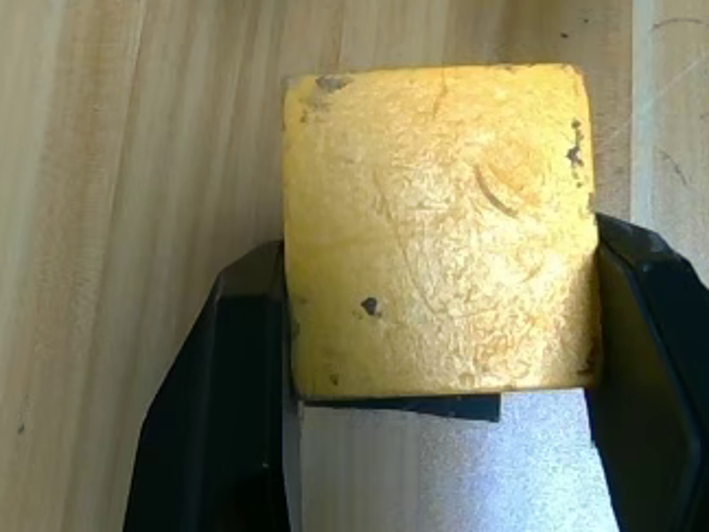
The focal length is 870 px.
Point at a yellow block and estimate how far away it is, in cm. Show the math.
Position in the image: (438, 184)
Edges: (432, 68), (447, 392)
Apparent size = √((447 - 432)² + (392 - 68)²) = 324 px
Actual size ≈ 4.1 cm
Distance from the camera = focal length · actual size / apparent size = 870 · 4.1 / 324 = 11.0 cm
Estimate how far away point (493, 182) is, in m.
0.110
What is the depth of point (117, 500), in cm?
22.2
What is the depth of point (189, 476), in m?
0.082
